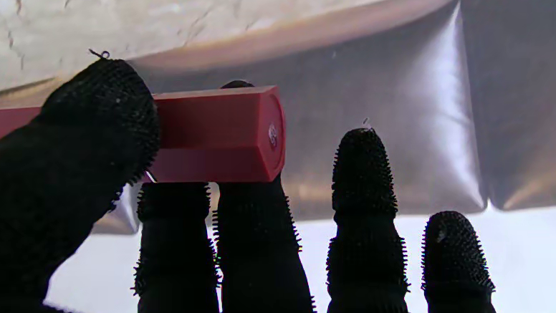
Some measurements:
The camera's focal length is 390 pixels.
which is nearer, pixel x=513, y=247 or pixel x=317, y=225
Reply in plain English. When pixel x=513, y=247 and pixel x=317, y=225 are compared by distance to the camera, the closer is pixel x=513, y=247.
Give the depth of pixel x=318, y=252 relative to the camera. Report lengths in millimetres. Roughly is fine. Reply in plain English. In this image, the depth of pixel x=318, y=252 is roughly 409 millimetres.
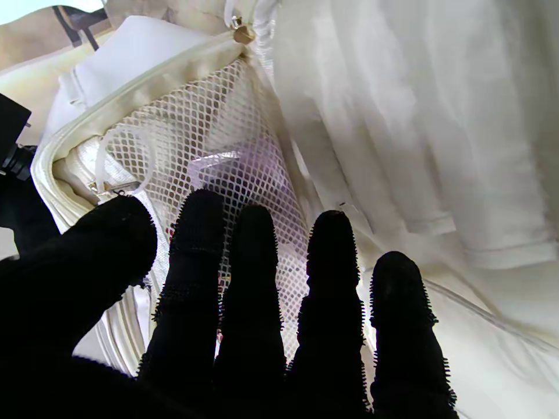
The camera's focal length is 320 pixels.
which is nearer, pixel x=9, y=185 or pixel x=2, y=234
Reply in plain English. When pixel x=9, y=185 and pixel x=2, y=234 are compared by distance to the camera, the closer is pixel x=9, y=185.
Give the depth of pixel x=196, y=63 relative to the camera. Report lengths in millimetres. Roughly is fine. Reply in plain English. In this image, the depth of pixel x=196, y=63 is roughly 130 millimetres.
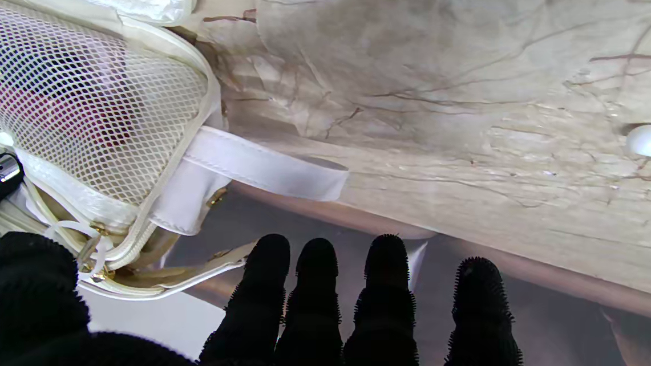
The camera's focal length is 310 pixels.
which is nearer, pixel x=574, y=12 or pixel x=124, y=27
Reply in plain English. When pixel x=574, y=12 and pixel x=124, y=27 are compared by distance to the camera, the closer is pixel x=574, y=12.
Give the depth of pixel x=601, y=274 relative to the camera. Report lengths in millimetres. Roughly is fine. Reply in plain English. In this image, the depth of pixel x=601, y=274 is roughly 366 millimetres.
